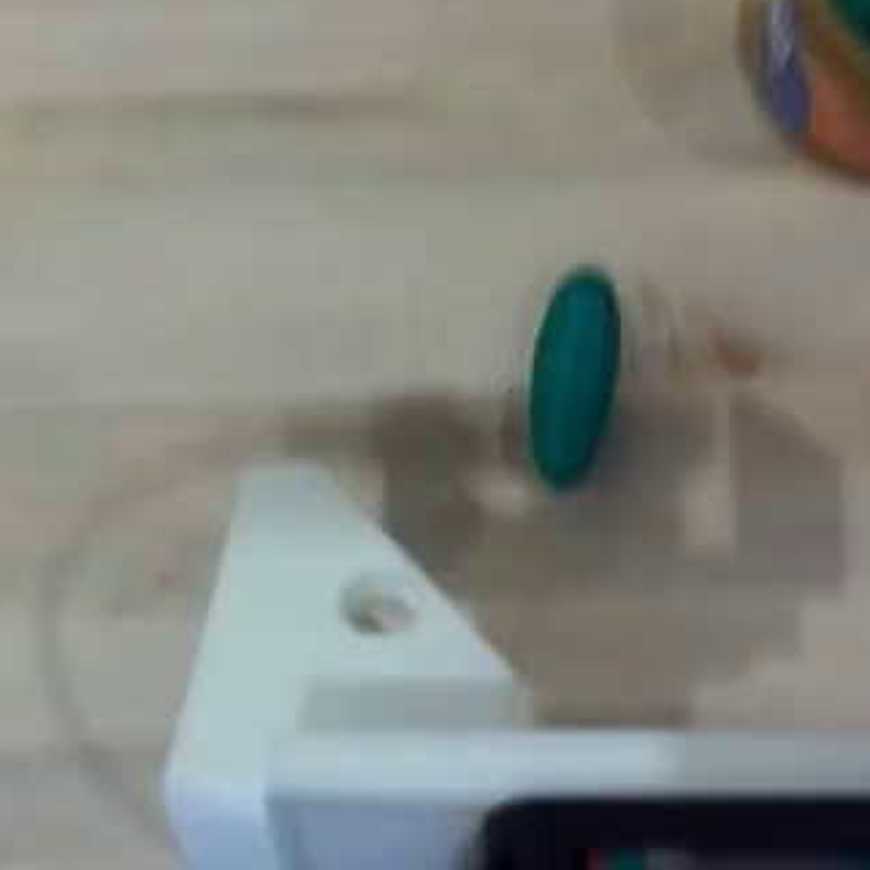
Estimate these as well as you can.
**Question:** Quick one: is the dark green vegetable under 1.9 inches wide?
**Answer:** yes

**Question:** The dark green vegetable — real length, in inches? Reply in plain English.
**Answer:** 3.5 inches or so.

